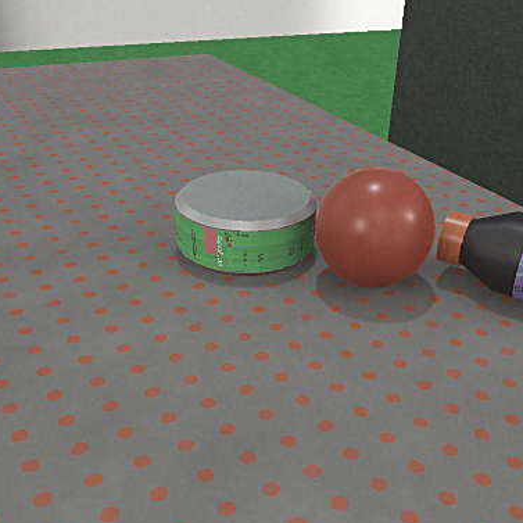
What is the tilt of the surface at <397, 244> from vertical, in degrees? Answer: 11
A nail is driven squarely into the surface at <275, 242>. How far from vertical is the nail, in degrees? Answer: 90
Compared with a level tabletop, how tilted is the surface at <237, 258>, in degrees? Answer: 90
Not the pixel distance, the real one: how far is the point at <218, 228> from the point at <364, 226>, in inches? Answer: 3
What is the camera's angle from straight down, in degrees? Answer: 61
